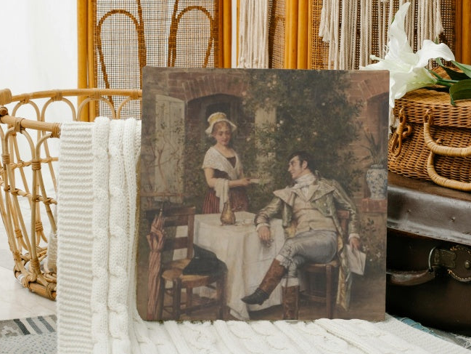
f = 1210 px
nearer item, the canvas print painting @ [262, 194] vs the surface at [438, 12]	The canvas print painting @ [262, 194]
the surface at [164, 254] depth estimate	7.4 ft
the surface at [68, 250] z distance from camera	7.5 ft
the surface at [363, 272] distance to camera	7.5 ft
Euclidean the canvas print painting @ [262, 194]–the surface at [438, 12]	2.9 ft
